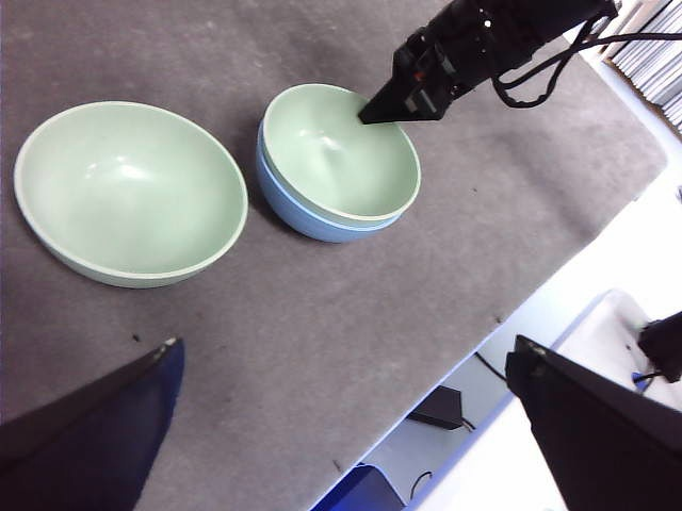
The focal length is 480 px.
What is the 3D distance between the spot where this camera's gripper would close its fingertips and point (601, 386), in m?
0.061

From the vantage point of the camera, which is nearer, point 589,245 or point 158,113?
point 158,113

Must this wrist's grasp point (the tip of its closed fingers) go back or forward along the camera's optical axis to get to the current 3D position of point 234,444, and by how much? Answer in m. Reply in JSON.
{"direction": "forward", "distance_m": 0.180}

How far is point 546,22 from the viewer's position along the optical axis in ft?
1.165

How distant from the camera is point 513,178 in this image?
605 mm

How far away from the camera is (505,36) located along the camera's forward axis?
0.369 m

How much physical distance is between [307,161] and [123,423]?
371mm

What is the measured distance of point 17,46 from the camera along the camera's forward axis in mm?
388

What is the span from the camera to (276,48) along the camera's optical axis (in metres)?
0.527

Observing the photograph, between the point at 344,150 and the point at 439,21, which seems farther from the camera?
the point at 344,150

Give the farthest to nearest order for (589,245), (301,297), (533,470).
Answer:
(589,245) > (533,470) > (301,297)

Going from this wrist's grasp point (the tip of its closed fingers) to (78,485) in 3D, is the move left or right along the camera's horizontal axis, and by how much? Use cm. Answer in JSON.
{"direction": "left", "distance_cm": 4.7}

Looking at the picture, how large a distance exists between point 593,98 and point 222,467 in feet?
2.711

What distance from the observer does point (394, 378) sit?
388mm

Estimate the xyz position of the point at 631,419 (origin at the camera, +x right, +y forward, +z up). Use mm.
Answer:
(50, 86, -29)

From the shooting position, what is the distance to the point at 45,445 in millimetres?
79

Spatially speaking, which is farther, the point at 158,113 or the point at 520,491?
the point at 520,491

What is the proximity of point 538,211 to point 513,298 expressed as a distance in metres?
0.153

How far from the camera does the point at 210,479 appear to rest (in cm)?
29.7

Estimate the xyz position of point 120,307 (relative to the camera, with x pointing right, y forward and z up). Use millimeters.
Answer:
(-152, 325, -34)

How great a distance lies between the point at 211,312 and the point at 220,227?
0.062 meters

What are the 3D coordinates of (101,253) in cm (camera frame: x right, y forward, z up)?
(-16.9, 33.2, 0.2)

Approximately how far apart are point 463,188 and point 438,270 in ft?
0.422

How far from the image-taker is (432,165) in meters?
0.548

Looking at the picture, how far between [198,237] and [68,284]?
8.8 centimetres

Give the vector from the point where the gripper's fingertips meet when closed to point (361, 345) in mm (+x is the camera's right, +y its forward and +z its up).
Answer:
(10, 257, -45)

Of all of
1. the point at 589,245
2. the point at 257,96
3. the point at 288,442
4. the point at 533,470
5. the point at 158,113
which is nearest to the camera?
the point at 288,442
